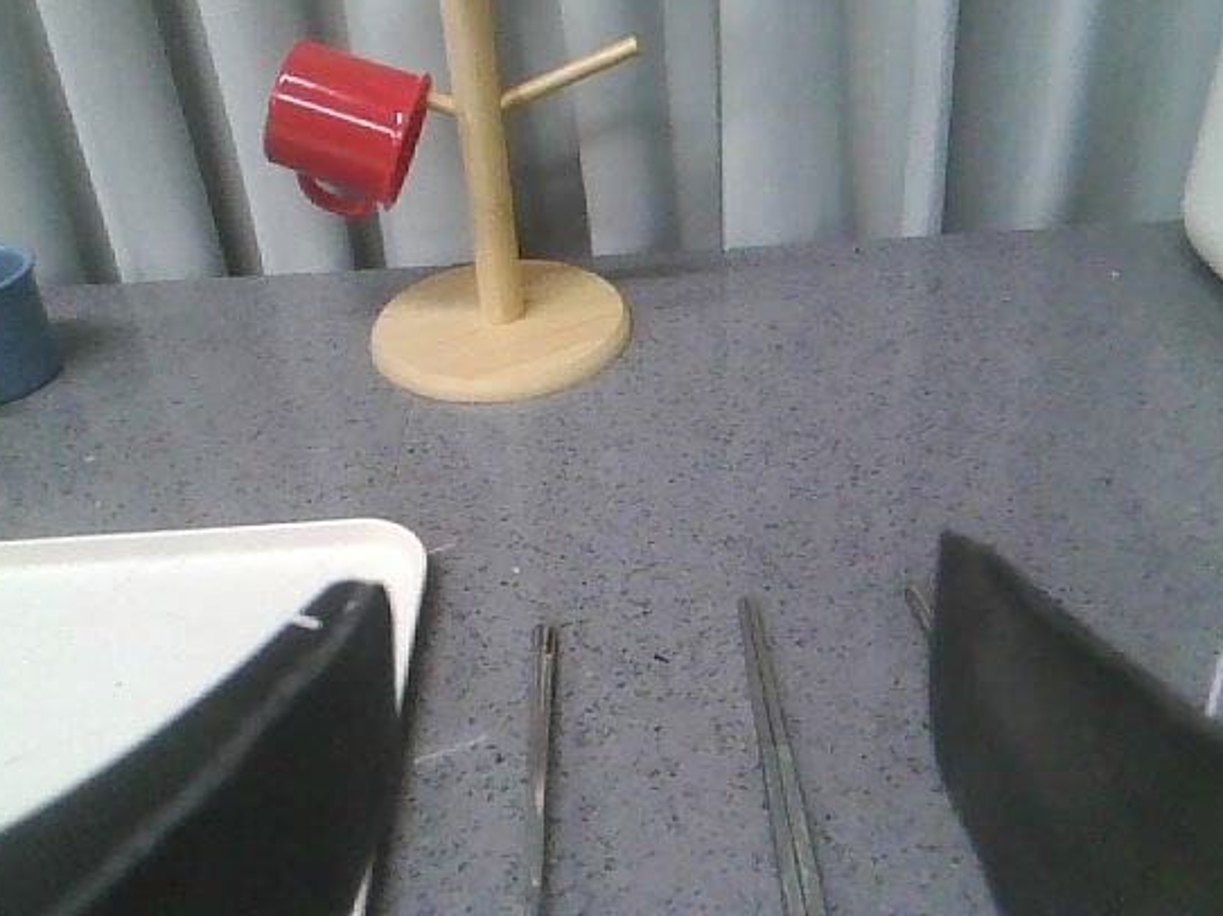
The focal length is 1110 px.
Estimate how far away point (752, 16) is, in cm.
65.6
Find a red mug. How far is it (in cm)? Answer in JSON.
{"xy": [346, 113], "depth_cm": 54.5}
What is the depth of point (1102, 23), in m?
0.682
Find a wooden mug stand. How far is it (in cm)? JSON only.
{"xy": [506, 328], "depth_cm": 63.0}
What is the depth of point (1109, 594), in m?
0.449
